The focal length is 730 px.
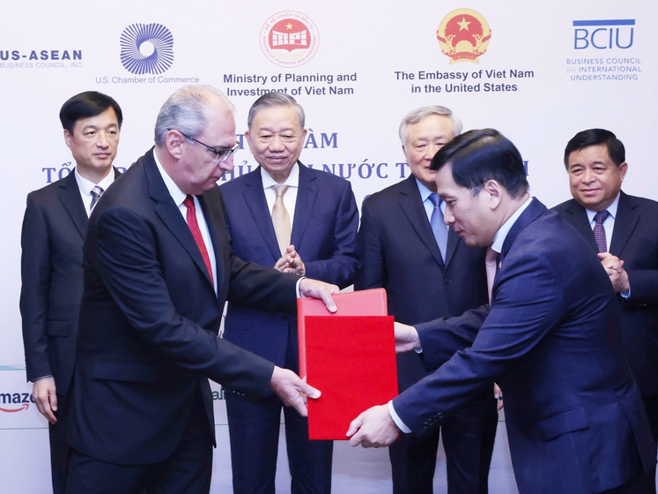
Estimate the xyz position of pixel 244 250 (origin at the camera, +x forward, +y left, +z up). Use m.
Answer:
(2.99, 0.35, -0.01)

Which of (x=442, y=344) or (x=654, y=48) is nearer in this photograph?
(x=442, y=344)

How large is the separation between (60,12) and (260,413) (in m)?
2.37

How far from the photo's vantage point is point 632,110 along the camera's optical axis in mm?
3823

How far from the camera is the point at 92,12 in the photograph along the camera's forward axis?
3.82 meters

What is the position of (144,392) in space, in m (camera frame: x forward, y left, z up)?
(2.17, 0.55, -0.43)

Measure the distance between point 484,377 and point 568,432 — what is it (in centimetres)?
26

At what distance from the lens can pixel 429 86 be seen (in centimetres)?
384

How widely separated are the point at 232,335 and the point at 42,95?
1.84 metres

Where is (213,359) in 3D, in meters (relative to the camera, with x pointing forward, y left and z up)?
(2.19, 0.35, -0.34)

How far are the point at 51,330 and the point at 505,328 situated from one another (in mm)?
1937

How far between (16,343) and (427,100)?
2546 millimetres

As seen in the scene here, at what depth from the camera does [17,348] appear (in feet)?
12.8

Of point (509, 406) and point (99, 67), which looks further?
point (99, 67)

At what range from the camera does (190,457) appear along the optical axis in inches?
91.9

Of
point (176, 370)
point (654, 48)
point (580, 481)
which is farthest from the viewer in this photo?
point (654, 48)

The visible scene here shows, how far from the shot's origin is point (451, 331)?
8.31 ft

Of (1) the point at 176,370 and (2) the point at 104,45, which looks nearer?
(1) the point at 176,370

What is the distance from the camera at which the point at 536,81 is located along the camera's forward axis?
3.84m

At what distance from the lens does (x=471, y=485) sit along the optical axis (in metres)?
2.92

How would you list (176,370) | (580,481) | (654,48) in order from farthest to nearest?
(654,48)
(176,370)
(580,481)

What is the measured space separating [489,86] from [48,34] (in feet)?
7.65

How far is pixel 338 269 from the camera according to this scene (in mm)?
2947
